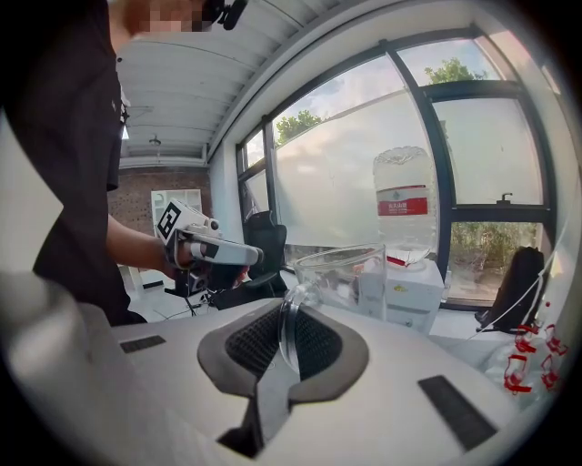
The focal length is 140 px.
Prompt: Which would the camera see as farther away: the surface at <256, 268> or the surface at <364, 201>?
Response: Given the surface at <256, 268> and the surface at <364, 201>, the farther one from the lens is the surface at <256, 268>.

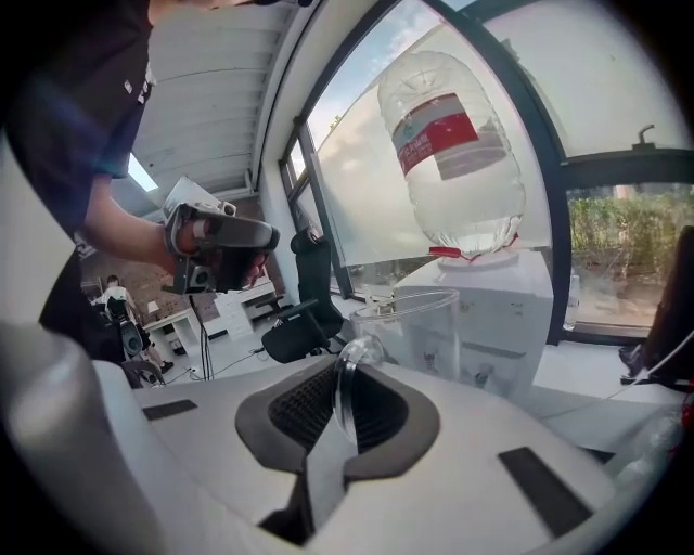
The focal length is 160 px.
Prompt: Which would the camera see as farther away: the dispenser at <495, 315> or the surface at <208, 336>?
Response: Given the dispenser at <495, 315> and the surface at <208, 336>, the farther one from the lens is the surface at <208, 336>.

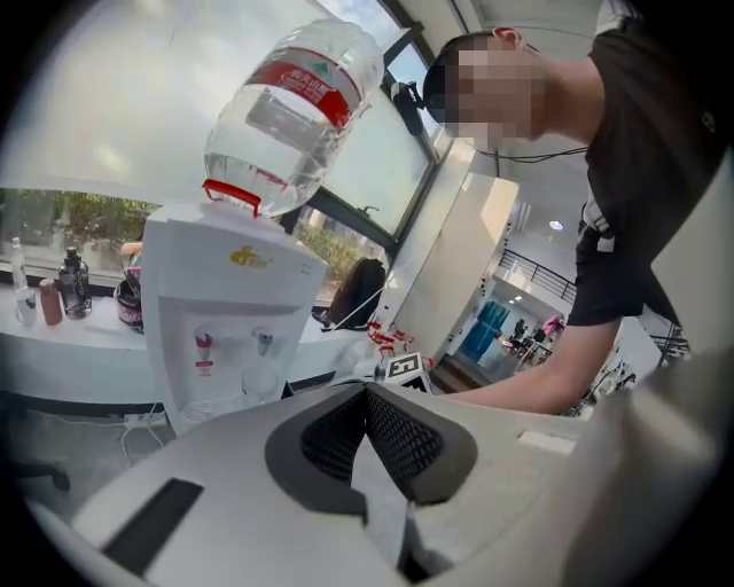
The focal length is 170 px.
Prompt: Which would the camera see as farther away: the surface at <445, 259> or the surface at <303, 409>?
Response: Given the surface at <445, 259> and the surface at <303, 409>, the farther one from the lens is the surface at <445, 259>.

